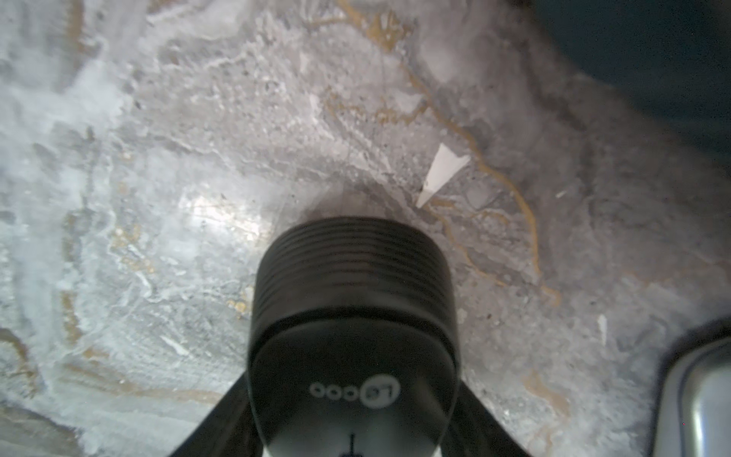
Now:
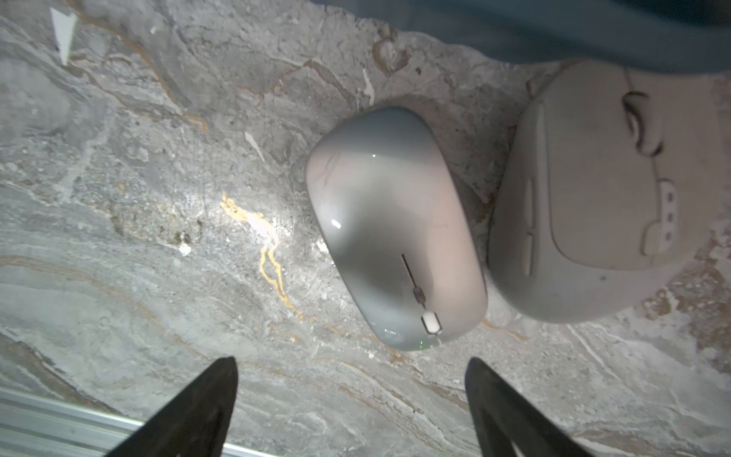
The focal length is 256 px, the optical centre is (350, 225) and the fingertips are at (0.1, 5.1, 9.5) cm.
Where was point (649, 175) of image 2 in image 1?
out of view
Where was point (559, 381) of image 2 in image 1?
out of view
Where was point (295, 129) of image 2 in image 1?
[661, 321]
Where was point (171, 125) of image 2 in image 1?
[516, 293]
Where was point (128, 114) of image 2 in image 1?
[468, 272]
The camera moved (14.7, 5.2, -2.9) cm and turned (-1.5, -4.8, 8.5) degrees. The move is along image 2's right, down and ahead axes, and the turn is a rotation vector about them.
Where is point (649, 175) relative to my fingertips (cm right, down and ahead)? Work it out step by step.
In image 1: out of view, so can't triangulate
Depth by eye ≈ 8.2 cm
Right of the camera = (x − centre x) × depth / focal length = (649 − 350) × 8.2 / 256 = 9.6 cm
Down from the camera = (y − centre y) × depth / focal length = (175 − 225) × 8.2 / 256 = -1.6 cm
Offset = (right, down, depth) − fingertips = (9.6, -1.6, 8.2) − (0.1, 5.1, 9.5) = (9.5, -6.7, -1.3) cm
Would the fingertips close on that exact spot? no
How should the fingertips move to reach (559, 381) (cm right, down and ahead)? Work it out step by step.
In image 1: out of view, so can't triangulate
Depth by eye ≈ 15.4 cm
Right of the camera ≈ 12.7 cm
Down from the camera ≈ 8.8 cm
Offset = (right, down, depth) − fingertips = (12.7, 8.8, 15.4) − (0.1, 5.1, 9.5) = (12.6, 3.7, 5.9) cm
Would the fingertips close on that exact spot? no
